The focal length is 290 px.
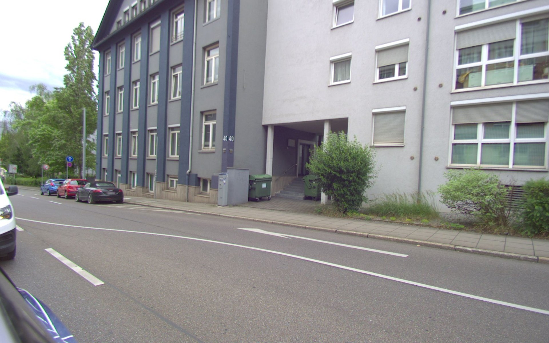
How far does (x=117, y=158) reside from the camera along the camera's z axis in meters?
24.6

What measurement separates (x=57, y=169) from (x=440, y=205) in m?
46.0

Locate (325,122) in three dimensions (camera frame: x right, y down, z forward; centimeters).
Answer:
(276, -236, 1434)

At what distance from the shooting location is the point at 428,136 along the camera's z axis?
36.5 ft

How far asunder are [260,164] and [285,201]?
287cm

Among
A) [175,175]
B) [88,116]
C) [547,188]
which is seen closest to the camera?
[547,188]

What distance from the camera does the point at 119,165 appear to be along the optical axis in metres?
24.4

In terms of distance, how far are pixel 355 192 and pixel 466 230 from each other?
3527 mm

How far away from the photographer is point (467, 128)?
10.5m

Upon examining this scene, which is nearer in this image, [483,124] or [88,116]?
[483,124]

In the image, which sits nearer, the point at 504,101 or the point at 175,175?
the point at 504,101

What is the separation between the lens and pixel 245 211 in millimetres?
12736

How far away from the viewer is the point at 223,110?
1553 centimetres

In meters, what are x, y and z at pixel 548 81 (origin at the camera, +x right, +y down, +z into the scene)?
(8.73, -2.73, 8.96)

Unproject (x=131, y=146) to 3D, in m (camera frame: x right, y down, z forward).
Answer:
(-11.31, -1.88, 23.34)

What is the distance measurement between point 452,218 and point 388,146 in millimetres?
3781

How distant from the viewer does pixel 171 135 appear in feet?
63.8

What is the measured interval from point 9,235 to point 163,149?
49.6ft

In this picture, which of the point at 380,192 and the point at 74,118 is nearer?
the point at 380,192

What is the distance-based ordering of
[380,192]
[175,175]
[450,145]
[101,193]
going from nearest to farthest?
[450,145]
[380,192]
[101,193]
[175,175]

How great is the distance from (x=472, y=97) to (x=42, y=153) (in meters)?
49.5

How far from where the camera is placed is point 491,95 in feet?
32.4

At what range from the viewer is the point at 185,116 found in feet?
57.6
